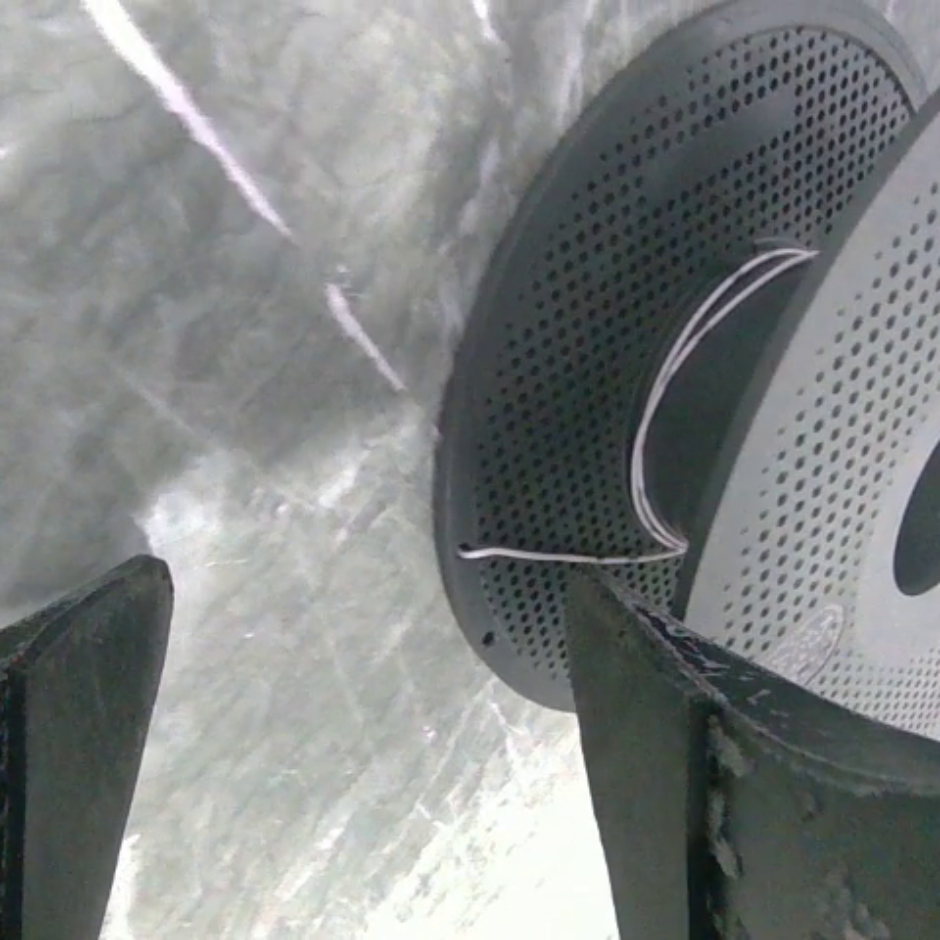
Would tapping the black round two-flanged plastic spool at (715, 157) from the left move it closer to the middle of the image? No
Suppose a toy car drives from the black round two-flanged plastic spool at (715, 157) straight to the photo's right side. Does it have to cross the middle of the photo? No
